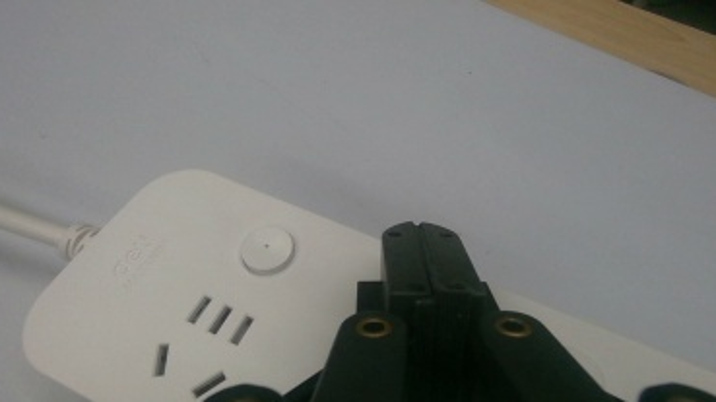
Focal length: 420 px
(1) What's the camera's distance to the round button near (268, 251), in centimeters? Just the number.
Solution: 11.3
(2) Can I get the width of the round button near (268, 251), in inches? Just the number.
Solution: 0.5
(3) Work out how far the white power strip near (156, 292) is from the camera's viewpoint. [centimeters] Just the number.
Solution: 10.7
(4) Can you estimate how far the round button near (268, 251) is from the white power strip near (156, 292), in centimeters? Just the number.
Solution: 3.0
